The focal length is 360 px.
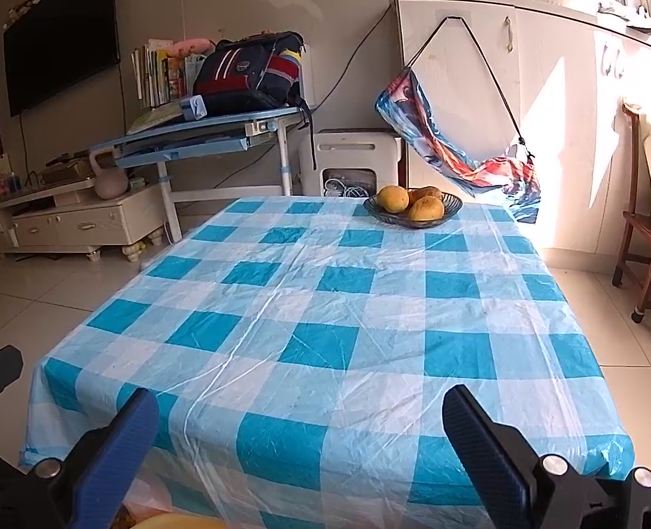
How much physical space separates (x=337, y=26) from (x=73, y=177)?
1.410 metres

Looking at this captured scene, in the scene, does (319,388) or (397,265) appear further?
(397,265)

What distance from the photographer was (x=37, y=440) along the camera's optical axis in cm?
26.7

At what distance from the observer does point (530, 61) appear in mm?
938

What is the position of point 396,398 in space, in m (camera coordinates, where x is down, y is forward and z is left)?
(0.088, 0.227, -0.049)

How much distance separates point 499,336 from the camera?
274mm

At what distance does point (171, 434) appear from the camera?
8.61 inches

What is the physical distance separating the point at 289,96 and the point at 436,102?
0.489 metres

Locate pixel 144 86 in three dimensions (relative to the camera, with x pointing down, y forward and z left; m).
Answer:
(-0.806, 1.323, 0.778)

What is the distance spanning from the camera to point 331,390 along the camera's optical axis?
0.788 ft

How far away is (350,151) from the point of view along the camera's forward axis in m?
1.239

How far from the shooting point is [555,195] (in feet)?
3.686

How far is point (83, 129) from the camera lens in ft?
5.620

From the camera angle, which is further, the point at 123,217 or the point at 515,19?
the point at 123,217

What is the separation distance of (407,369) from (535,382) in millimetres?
98

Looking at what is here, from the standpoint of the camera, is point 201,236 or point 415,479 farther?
point 201,236

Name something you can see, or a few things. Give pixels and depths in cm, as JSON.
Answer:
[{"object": "checked tablecloth", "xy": [330, 322], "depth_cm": 31.7}]

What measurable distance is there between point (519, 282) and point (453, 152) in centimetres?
88.7
